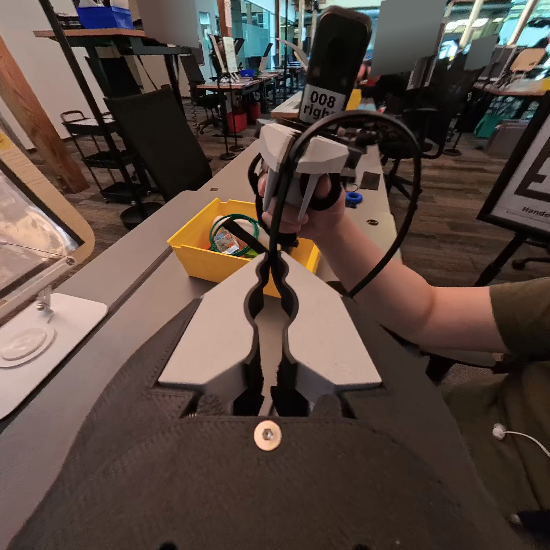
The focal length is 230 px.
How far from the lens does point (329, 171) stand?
0.145 metres

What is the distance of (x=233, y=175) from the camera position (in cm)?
108.0

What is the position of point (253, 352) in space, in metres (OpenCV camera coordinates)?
(-0.007, 0.025, 0.073)

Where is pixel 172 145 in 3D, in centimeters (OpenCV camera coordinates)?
(-45.8, -57.6, 102.7)

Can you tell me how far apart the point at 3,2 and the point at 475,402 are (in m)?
6.086

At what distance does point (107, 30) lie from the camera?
1.562m

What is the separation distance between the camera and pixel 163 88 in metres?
1.031

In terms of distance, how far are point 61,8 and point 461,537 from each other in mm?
6498

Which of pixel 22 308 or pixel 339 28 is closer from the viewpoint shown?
pixel 339 28

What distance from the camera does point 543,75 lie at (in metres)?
3.980

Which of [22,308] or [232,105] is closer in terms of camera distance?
[22,308]

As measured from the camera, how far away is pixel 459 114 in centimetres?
441.9

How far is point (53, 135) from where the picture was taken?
2.238 metres

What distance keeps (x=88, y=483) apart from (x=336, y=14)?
28.6cm

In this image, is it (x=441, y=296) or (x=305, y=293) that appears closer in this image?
(x=305, y=293)

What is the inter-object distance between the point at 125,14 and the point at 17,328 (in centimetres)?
235.4

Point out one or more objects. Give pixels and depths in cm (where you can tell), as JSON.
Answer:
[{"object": "grey table", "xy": [143, 238], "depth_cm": 65.5}, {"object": "yellow bin", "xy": [208, 265], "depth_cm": 47.5}, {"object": "blue ring", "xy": [354, 198]}, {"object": "thin black cable", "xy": [361, 113]}]

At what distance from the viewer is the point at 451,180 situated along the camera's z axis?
2648mm
